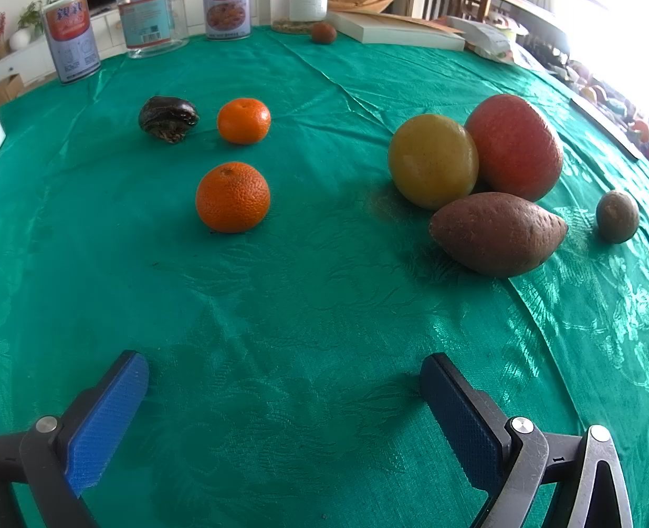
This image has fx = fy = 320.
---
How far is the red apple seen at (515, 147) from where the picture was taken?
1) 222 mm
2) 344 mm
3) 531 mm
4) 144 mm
4)
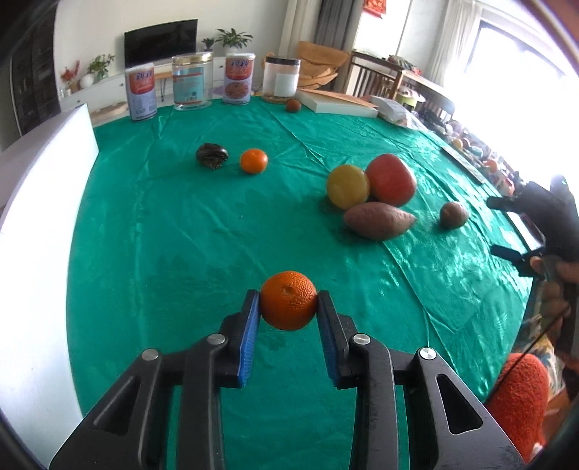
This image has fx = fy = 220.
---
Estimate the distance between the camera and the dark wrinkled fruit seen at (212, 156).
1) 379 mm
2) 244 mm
2)
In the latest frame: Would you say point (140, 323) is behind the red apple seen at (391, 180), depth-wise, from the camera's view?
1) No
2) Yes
1)
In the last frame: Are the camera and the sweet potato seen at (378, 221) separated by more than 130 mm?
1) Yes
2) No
1)
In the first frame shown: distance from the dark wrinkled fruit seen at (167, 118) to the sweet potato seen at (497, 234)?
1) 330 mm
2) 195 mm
2)
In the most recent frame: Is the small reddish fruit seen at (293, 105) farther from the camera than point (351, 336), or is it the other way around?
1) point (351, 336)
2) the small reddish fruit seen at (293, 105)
2)
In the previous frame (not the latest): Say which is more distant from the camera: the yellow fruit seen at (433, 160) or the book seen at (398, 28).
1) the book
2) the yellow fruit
1)
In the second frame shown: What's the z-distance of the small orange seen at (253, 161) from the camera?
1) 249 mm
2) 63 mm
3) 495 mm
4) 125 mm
1)
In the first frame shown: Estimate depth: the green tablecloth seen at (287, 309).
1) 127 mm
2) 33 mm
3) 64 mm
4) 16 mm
1)
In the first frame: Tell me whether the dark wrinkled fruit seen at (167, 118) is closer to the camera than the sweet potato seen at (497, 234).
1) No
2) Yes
1)
